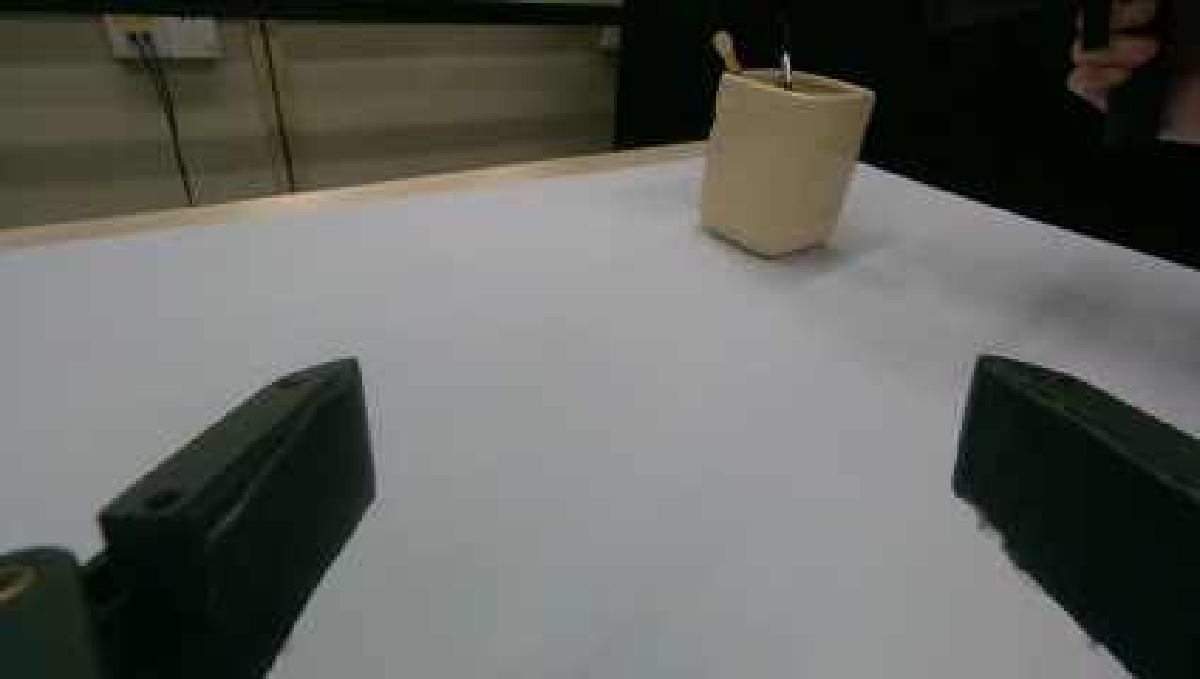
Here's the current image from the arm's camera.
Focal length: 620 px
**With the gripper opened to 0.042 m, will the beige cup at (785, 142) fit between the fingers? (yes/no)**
no

